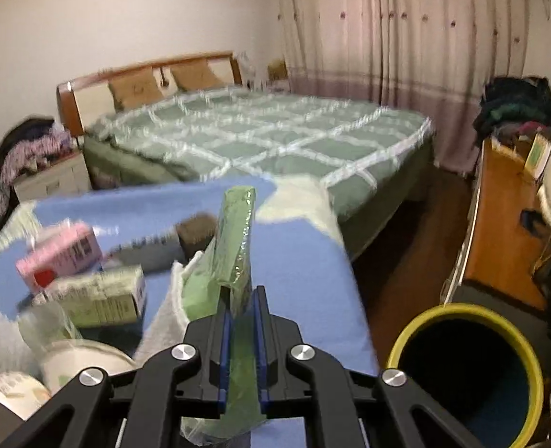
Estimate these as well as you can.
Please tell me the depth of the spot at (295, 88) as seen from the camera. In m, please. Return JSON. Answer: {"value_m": 3.320}
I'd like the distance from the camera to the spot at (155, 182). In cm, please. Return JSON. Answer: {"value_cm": 120.4}
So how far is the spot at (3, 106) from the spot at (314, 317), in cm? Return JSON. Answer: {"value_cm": 258.5}
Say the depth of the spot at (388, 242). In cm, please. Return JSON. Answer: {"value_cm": 175.3}
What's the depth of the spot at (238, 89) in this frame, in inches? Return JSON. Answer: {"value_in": 105.4}
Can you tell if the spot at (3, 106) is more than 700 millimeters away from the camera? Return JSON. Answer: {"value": true}
